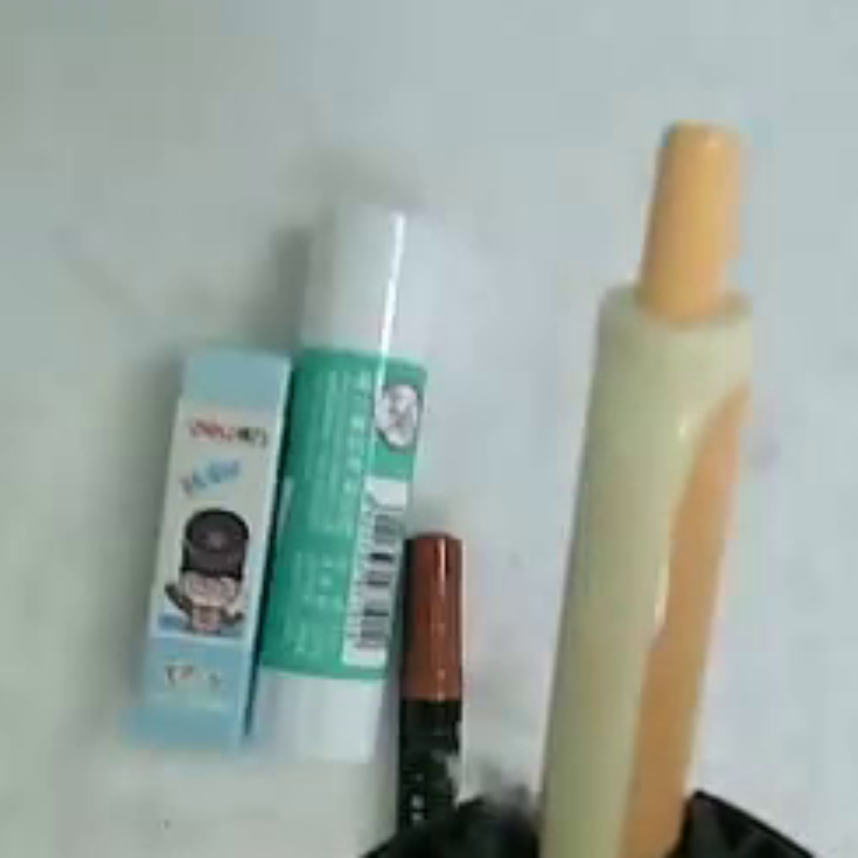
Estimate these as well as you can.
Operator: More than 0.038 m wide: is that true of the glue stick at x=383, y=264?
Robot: No
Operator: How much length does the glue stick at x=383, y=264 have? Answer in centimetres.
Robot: 8.2 cm
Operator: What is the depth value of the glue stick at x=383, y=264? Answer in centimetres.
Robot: 23.4 cm
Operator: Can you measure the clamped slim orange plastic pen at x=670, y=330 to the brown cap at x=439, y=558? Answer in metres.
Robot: 0.139 m
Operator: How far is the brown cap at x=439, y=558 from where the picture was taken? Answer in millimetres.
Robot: 249 mm
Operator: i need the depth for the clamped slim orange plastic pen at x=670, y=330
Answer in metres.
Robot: 0.115 m
